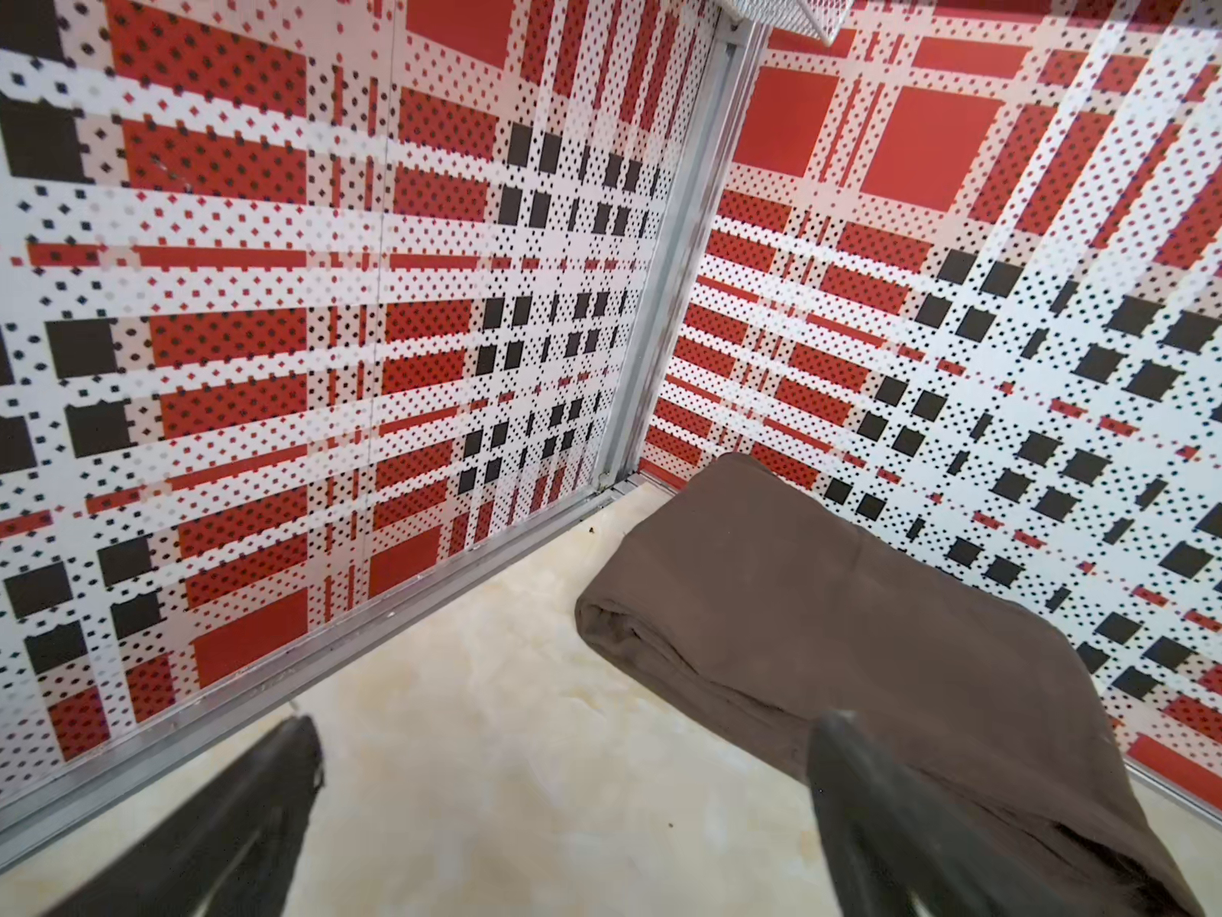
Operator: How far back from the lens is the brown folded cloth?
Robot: About 36.0 centimeters.
